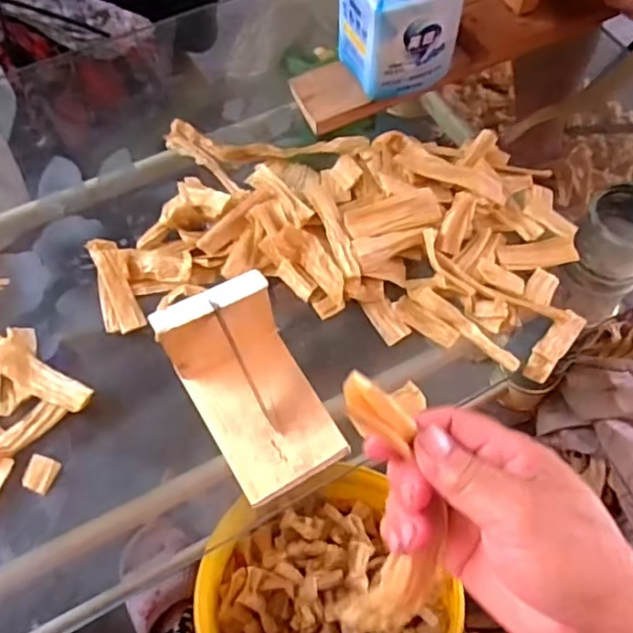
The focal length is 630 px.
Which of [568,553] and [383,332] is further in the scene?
[383,332]

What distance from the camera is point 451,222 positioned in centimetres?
50.4

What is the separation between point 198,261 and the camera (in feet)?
1.631

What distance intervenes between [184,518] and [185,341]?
19.46 inches

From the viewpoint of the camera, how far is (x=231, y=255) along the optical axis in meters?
0.496

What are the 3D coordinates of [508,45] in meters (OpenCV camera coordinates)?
(0.177, -0.248, 0.586)

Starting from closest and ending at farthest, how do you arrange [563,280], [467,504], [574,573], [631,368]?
1. [574,573]
2. [467,504]
3. [563,280]
4. [631,368]

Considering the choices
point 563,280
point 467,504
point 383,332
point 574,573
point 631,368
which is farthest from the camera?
point 631,368

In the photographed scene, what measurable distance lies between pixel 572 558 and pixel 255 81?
2.387 feet

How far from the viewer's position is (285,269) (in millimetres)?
497

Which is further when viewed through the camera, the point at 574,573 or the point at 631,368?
the point at 631,368

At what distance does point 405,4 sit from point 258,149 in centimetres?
16.3

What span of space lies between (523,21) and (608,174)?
0.598m

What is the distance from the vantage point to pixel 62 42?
769 mm

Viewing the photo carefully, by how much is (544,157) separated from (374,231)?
628 mm

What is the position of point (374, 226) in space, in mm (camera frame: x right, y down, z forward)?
(46, -71, 504)

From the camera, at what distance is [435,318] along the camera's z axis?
1.570 feet

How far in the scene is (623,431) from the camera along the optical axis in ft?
2.365

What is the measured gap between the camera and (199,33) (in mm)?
959

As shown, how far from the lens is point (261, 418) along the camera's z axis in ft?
1.411

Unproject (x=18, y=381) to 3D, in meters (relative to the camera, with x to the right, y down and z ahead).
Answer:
(-0.214, 0.047, 0.458)

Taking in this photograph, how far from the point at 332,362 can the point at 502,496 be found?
2.095 ft

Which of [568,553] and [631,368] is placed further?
[631,368]
